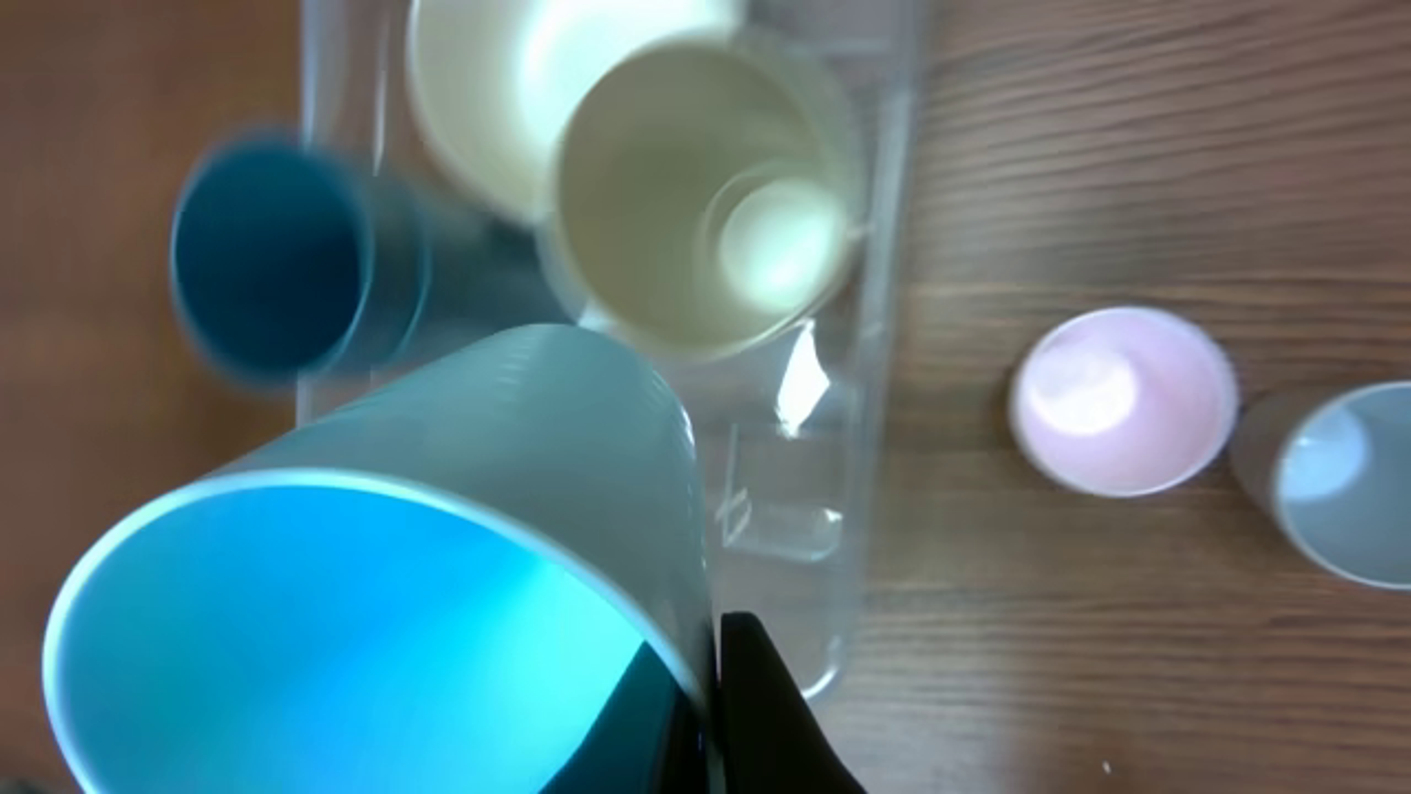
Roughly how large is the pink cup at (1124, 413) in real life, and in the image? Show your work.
True size ≈ 7.6 cm
Edge pixels: (1124, 307), (1124, 495)
Size in the image = 495 − 307 = 188 px
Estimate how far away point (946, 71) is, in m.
0.368
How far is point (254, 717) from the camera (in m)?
0.104
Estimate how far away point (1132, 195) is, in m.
0.347
